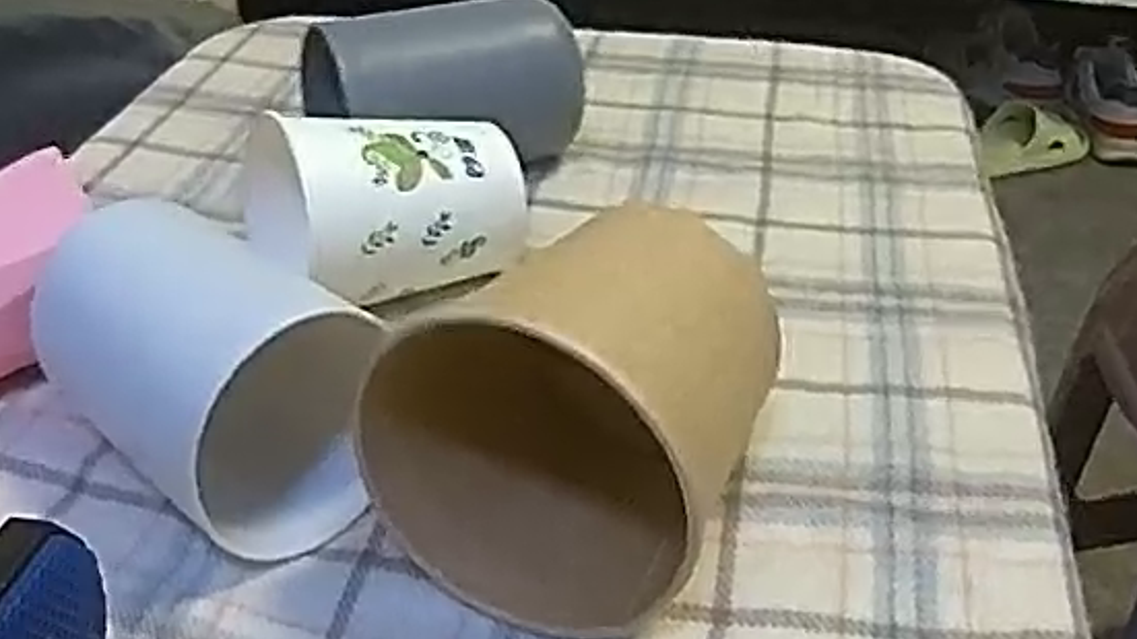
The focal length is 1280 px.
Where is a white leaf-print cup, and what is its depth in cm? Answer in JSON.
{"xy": [395, 198], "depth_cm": 39.7}
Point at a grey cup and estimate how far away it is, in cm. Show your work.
Position in the image: (446, 75)
Edge pixels: (311, 27), (585, 95)
Apparent size = √((585 − 311)² + (95 − 27)²) = 282 px
True size ≈ 11.1 cm
Distance = focal length × true size ÷ apparent size = 1280 × 11.1 ÷ 282 = 50.4 cm
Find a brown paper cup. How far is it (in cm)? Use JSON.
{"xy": [570, 425], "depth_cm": 36.0}
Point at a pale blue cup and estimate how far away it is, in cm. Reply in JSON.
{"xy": [209, 405], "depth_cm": 28.1}
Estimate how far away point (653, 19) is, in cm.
168.4
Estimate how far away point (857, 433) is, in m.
0.370
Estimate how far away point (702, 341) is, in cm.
29.7
